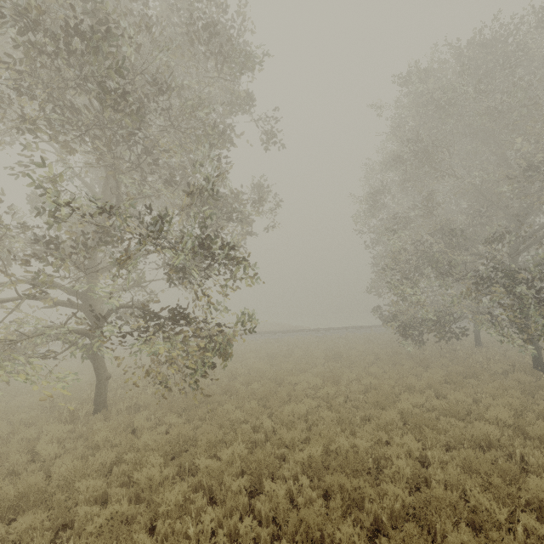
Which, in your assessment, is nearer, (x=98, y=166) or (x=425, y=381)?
(x=98, y=166)

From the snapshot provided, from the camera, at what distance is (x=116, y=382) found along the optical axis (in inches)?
487

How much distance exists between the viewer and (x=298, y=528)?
4.44m

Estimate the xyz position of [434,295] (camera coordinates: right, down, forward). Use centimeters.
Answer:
(1187, 170, 1983)

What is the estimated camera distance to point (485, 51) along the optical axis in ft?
37.5

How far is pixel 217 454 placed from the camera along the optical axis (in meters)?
6.75

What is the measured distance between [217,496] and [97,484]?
2.45 m

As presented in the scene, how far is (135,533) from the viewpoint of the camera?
438cm

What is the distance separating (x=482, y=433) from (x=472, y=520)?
3199 mm

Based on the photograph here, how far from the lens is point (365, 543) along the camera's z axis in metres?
3.88

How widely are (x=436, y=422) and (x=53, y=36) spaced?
11800 millimetres

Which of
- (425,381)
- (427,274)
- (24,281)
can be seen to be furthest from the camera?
(427,274)

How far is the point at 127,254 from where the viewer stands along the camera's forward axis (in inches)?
248

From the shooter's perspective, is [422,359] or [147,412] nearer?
[147,412]

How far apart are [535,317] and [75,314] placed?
14005mm

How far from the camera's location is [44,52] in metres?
4.75

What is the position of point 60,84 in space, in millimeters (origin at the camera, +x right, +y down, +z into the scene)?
(-3707, -3289, 4773)

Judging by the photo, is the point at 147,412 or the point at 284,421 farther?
the point at 147,412

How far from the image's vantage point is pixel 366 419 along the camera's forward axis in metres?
8.91

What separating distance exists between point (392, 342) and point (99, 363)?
64.6ft

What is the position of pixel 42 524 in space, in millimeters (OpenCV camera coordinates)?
(-3836, 4220, 4555)

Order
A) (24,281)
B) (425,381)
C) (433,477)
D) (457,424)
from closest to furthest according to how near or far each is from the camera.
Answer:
(433,477)
(24,281)
(457,424)
(425,381)
